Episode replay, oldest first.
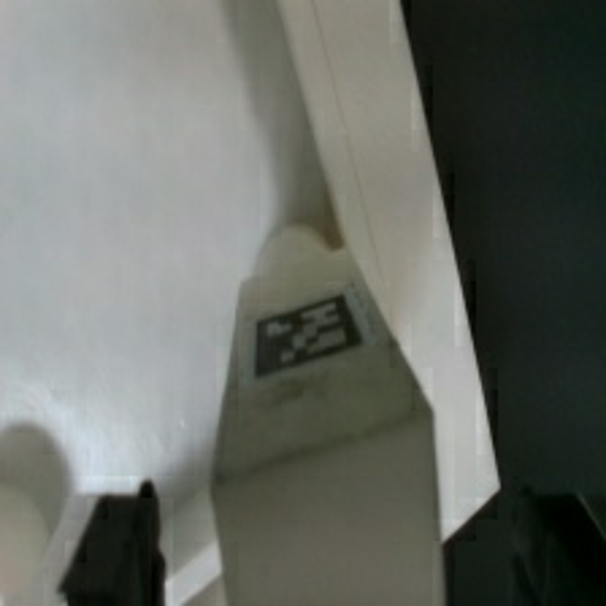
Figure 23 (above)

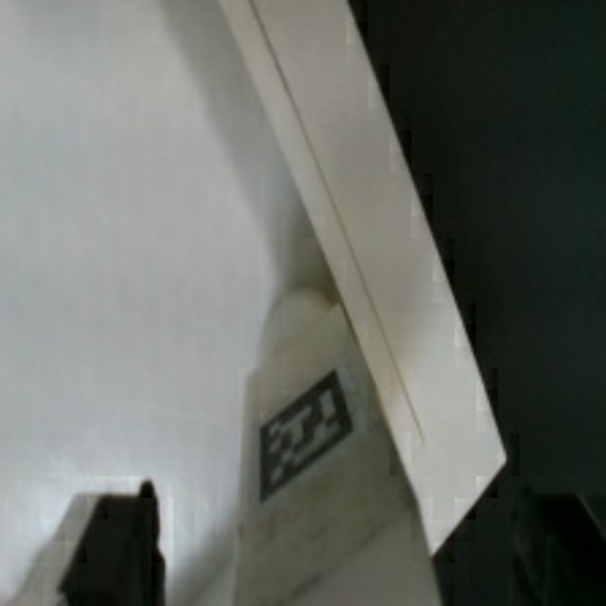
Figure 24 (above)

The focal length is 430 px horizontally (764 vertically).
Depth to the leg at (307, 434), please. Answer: 94 millimeters
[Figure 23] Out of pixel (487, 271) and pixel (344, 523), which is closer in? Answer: pixel (344, 523)
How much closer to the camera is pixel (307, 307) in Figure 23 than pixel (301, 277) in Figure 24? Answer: 54 millimeters
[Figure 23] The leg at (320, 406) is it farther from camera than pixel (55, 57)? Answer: no
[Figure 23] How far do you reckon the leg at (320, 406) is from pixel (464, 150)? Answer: 103 millimeters
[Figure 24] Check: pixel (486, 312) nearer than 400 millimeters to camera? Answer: yes
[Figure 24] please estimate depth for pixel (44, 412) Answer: 148 millimeters
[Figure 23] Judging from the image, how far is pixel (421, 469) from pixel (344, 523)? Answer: 12 millimeters
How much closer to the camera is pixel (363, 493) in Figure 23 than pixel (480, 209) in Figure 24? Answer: 94 millimeters
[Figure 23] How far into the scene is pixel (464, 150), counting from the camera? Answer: 147 millimeters
